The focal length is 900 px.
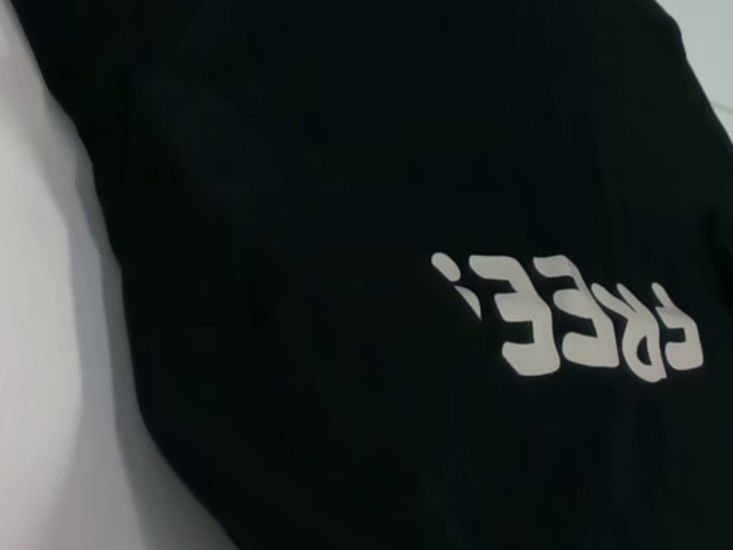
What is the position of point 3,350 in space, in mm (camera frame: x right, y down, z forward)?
(-86, 18, 220)

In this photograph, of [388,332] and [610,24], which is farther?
[610,24]

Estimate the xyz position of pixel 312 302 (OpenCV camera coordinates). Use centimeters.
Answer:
(-1.6, 0.8, 27.2)

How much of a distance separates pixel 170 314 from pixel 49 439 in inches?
1.72

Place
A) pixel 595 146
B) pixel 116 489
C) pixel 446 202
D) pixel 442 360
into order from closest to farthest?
pixel 116 489
pixel 442 360
pixel 446 202
pixel 595 146

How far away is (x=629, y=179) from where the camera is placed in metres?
0.476

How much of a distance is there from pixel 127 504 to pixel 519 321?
0.584 feet

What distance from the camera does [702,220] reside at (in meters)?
0.505

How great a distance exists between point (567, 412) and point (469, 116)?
145 millimetres

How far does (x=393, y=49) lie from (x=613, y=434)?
187 mm

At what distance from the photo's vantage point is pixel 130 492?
0.726ft

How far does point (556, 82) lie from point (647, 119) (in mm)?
81

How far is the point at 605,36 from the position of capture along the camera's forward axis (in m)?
0.551

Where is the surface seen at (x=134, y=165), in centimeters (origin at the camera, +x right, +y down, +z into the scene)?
(-6.4, -3.0, 25.4)

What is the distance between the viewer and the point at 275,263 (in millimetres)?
266

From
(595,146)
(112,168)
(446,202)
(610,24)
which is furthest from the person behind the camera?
(610,24)

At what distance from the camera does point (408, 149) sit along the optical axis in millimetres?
364

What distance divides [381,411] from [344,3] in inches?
7.74

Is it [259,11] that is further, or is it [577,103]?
[577,103]

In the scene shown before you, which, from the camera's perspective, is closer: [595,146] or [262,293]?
[262,293]

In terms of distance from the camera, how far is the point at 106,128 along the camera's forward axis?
0.261 metres

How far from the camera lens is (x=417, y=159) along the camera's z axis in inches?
14.35

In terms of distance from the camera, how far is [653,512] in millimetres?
343
